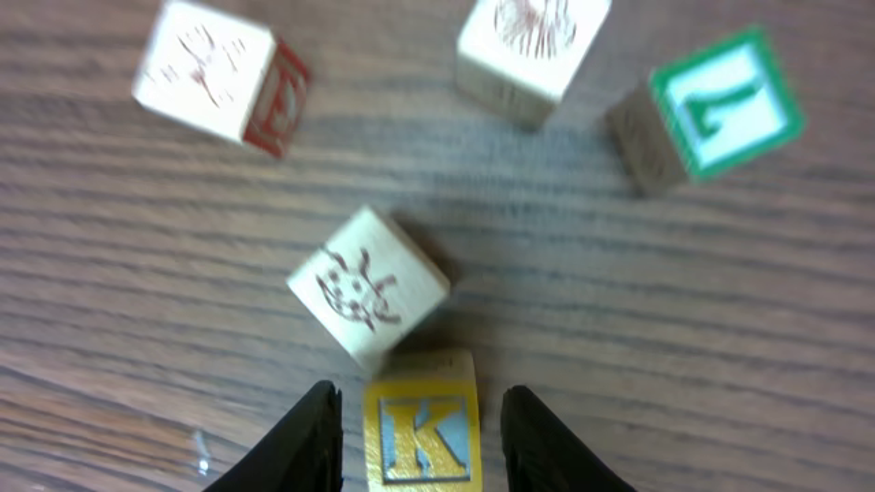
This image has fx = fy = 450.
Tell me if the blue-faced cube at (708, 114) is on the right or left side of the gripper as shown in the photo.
right
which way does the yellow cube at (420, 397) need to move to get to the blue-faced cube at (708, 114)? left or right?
right
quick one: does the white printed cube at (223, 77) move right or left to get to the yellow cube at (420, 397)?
right
